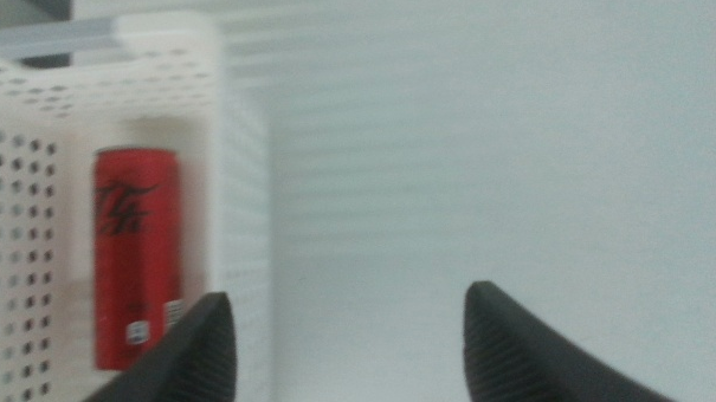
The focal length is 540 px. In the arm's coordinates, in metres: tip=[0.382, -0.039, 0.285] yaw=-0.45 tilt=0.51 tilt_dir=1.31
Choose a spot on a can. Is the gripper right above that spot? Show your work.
Can: pixel (136, 254)
Spot straight below the gripper: (386, 283)
Offset right in the picture ≈ -0.155 m
Offset up in the picture ≈ 0.024 m
Picture right, in the arm's axes = (cos(yaw), sin(yaw)) = (cos(-0.45), sin(-0.45)) = (0.900, -0.435)
Picture up, in the arm's axes = (-sin(yaw), cos(yaw)) = (0.435, 0.900)
Move = offset right * picture right + offset up * picture up = -0.155 * (0.900, -0.435) + 0.024 * (0.435, 0.900) = (-0.129, 0.089) m
Goal = tip + move = (0.382, -0.039) + (-0.129, 0.089) = (0.253, 0.050) m
Distance to move = sqrt((-0.129)^2 + 0.089^2) = 0.157 m
Lined up (within 0.02 m)? 0.157 >= 0.02, so no
